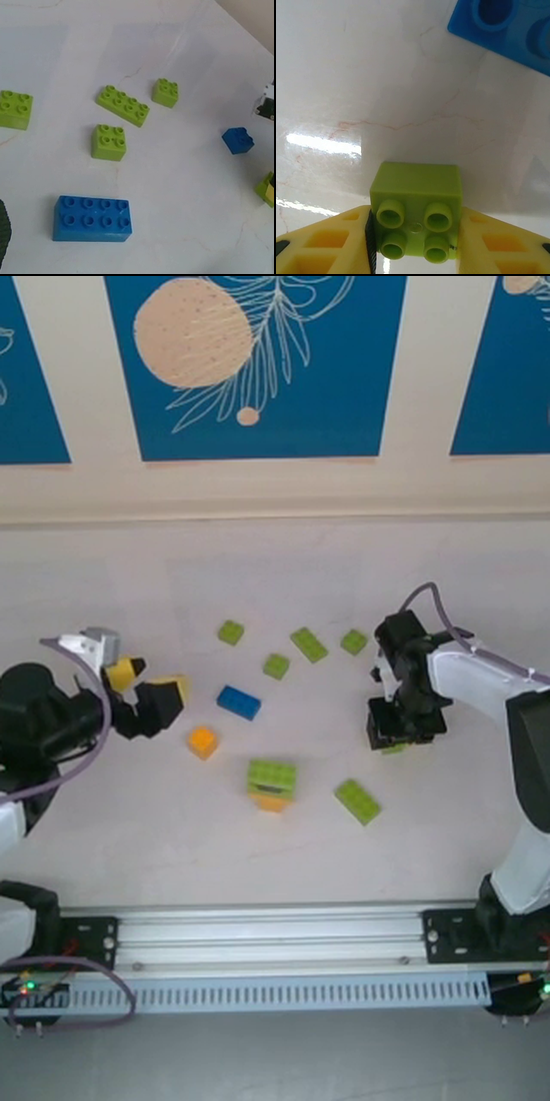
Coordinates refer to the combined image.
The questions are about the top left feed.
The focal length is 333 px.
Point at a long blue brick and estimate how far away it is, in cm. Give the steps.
Position in the image: (92, 218)
Edge pixels: (54, 218), (131, 218)
Apparent size = 131 - 54 = 77 px
True size ≈ 6.5 cm
Depth = focal length * true size / apparent size = 333 * 6.5 / 77 = 28.1 cm
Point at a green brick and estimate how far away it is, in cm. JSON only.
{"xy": [263, 186], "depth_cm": 42.3}
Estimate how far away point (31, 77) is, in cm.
38.6
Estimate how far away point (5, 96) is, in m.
0.324
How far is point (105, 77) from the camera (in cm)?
45.0
